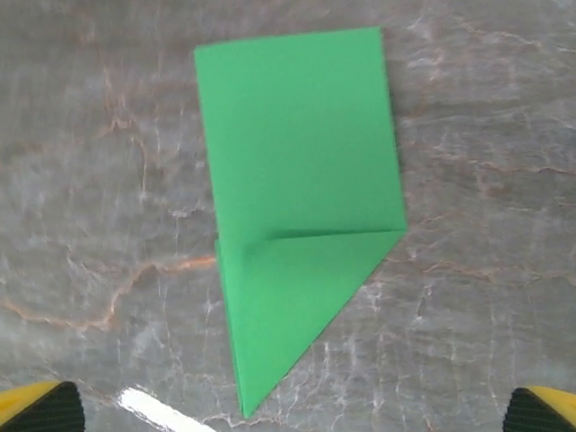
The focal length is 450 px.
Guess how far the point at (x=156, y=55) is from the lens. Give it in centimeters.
~28.7 centimeters
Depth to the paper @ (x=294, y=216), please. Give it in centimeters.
~23.2 centimeters
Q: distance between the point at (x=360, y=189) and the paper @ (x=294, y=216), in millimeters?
~36 millimeters
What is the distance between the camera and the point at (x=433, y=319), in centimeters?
~21.7 centimeters
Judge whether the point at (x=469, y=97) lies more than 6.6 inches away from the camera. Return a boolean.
true
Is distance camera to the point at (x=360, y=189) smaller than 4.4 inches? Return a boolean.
false
